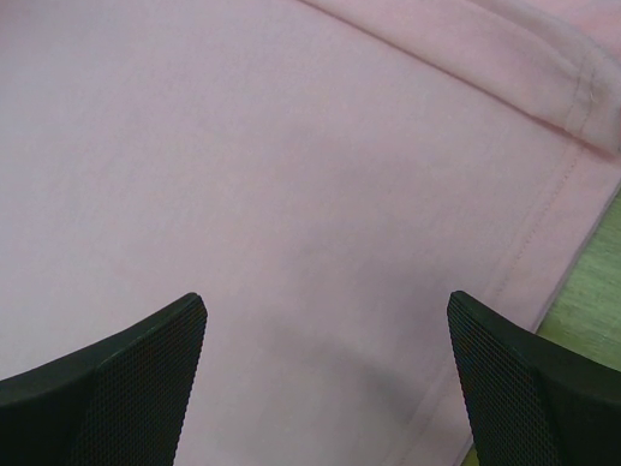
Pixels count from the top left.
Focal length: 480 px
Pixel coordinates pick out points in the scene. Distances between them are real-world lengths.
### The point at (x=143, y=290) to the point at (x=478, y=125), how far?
about 18.5cm

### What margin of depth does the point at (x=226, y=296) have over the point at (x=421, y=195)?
about 3.3cm

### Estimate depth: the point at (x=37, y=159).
about 29.8cm

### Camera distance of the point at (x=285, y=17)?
about 24.0cm

